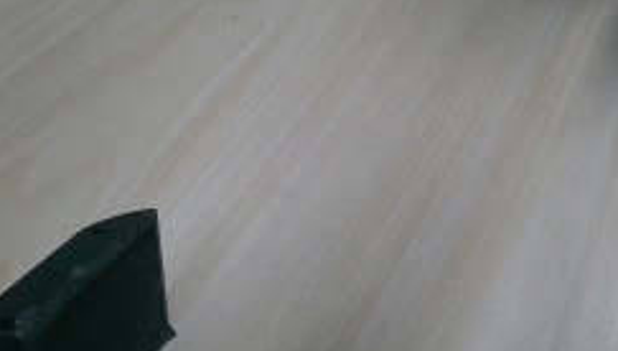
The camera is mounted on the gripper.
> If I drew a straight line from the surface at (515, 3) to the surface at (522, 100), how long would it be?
5.3 cm
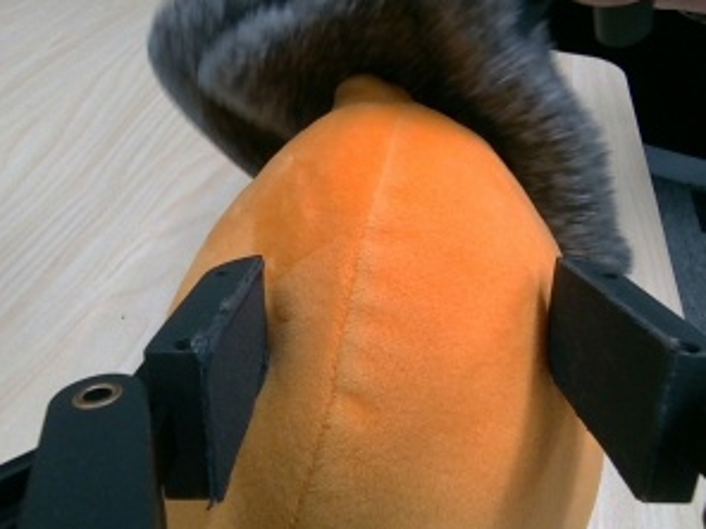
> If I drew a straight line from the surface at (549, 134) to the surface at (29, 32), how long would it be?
43.2 cm
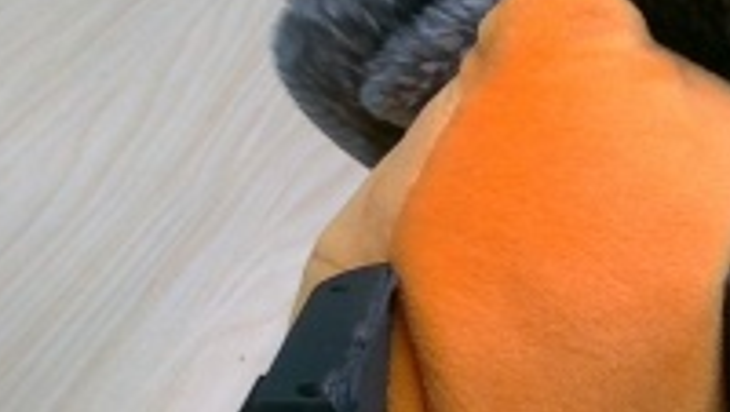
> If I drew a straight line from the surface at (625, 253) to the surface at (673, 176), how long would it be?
1.1 cm
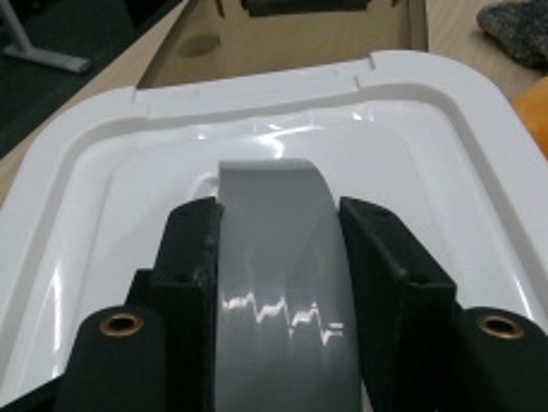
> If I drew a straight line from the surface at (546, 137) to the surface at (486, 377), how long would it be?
25.0 cm
